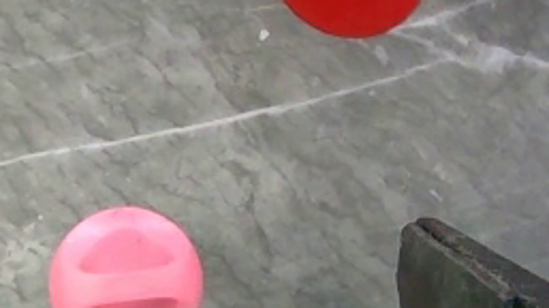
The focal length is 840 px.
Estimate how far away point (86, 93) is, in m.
0.36
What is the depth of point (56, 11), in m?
0.36
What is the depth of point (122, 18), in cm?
36.5
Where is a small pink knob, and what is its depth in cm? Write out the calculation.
Location: (122, 270)
Edge pixels: (50, 285), (201, 285)
Size in pixels = 201 - 50 = 151 px
Real size ≈ 4.0 cm
Depth = focal length · real size / size in pixels = 840 · 4.0 / 151 = 22.3 cm
